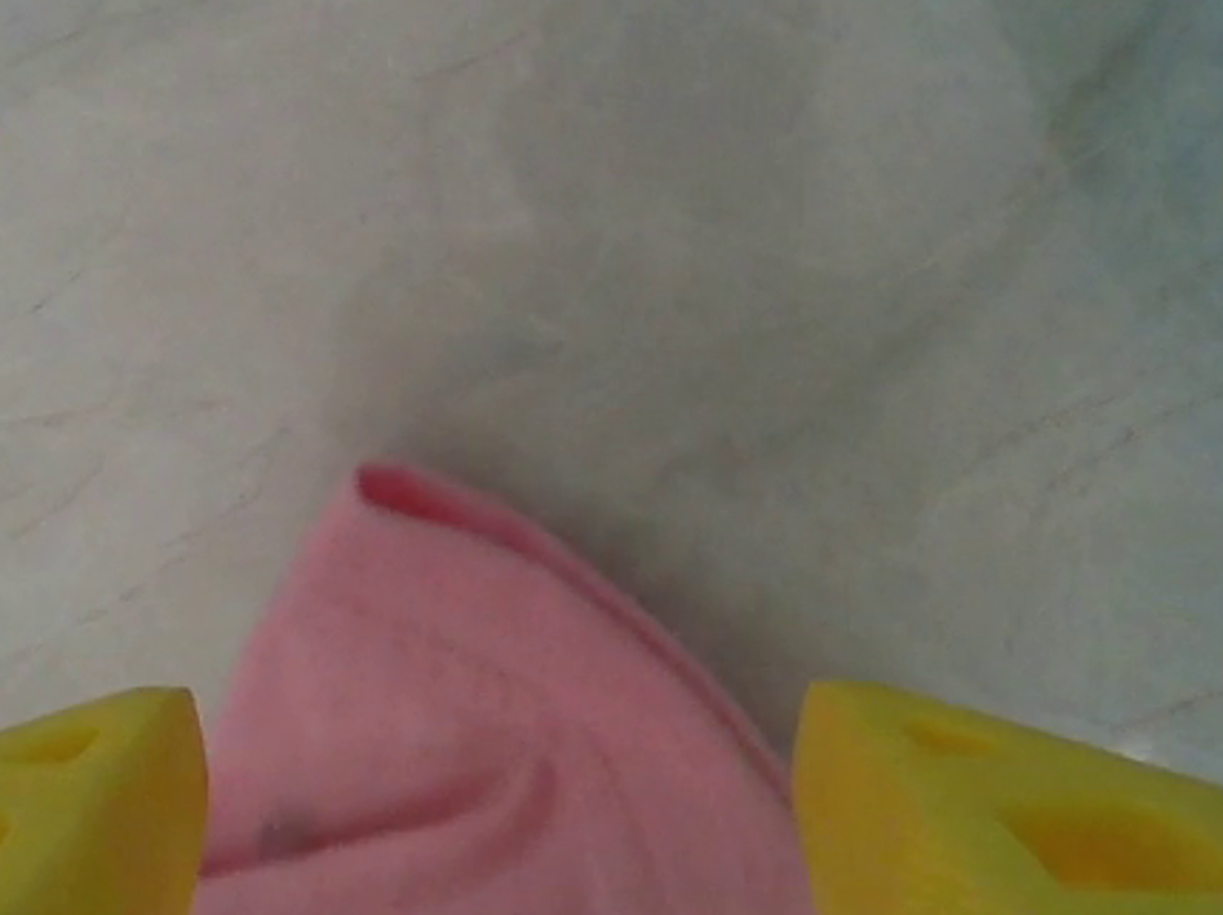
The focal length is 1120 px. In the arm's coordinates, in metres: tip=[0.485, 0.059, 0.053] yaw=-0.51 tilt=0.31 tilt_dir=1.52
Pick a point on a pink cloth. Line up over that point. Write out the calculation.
Pink cloth: at (463, 631)
Going straight down, the gripper lands at: (534, 581)
Offset right in the image ≈ -0.009 m
Offset up in the image ≈ -0.007 m
Image right, in the arm's axes = (cos(yaw), sin(yaw)) = (cos(-0.51), sin(-0.51)) = (0.873, -0.488)
Image up, in the arm's axes = (-sin(yaw), cos(yaw)) = (0.488, 0.873)
Move = offset right * image right + offset up * image up = -0.009 * (0.873, -0.488) + (-0.007) * (0.488, 0.873) = (-0.011, -0.002) m
New position = tip + move = (0.485, 0.059) + (-0.011, -0.002) = (0.474, 0.057) m
Length of the move = sqrt((-0.011)^2 + (-0.002)^2) = 0.011 m
Lined up before moving (within 0.02 m)? 0.011 < 0.02, so yes
